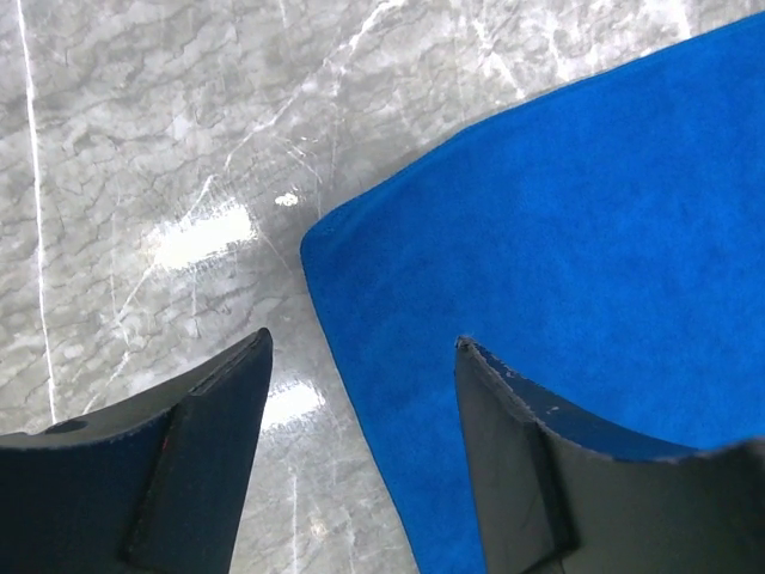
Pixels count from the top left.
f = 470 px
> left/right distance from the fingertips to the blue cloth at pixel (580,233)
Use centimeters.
right 13.2 cm
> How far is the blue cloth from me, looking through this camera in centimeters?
29.9 cm
